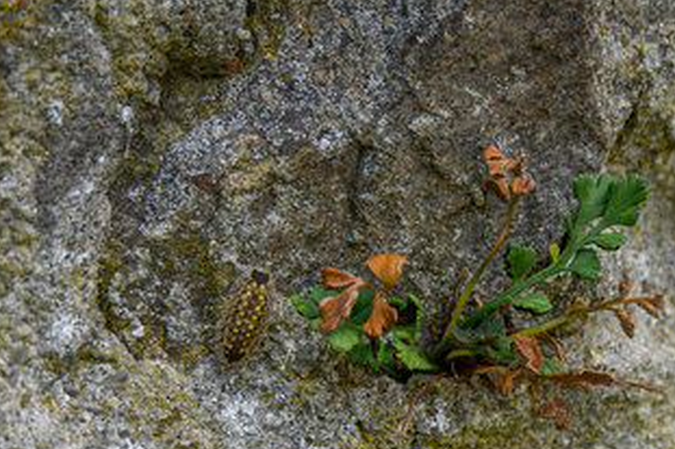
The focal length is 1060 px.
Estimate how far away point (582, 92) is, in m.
0.171
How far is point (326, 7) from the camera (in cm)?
16.9
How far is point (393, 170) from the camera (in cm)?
17.0
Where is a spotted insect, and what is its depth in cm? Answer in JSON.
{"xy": [246, 317], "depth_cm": 16.3}
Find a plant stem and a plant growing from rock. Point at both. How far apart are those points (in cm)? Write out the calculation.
Plant stem: pixel (535, 278), depth ≈ 16.0 cm
Plant growing from rock: pixel (491, 324), depth ≈ 15.9 cm
Offset across the image ≈ 1.0 cm
Depth offset = 16.0 - 15.9 = 0.1 cm
Straight-line distance = sqrt(offset across the image^2 + depth offset^2) = sqrt(1.0^2 + 0.1^2) = 1.0 cm
